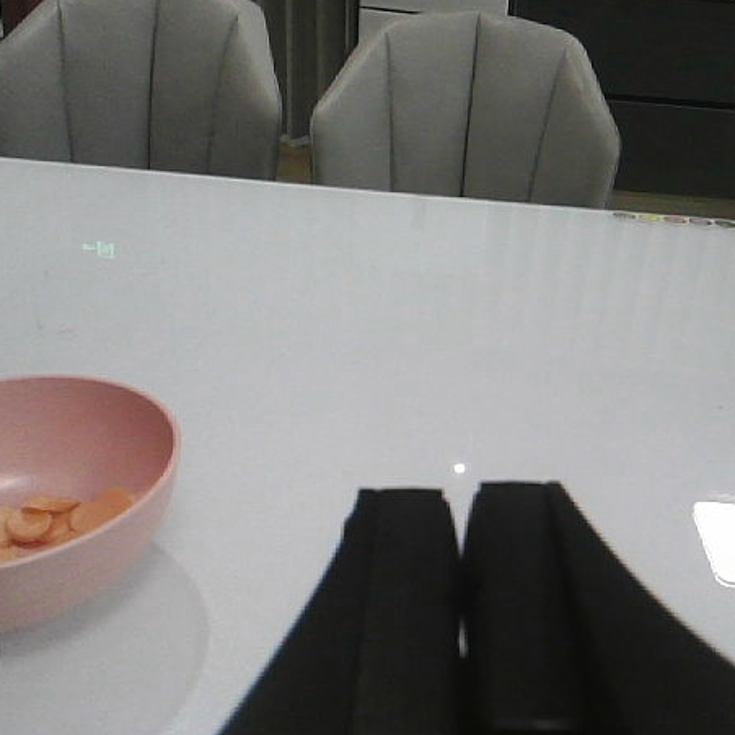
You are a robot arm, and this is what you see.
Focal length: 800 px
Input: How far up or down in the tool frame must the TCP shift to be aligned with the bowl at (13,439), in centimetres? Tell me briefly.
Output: Go 11.1 centimetres down.
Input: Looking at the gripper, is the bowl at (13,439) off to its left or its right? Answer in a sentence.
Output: Horizontally, the bowl at (13,439) is offset from the gripper to the left.
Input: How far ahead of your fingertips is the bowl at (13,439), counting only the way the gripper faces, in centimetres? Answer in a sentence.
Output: To be level with the bowl at (13,439), the gripper must still advance 23.5 centimetres.
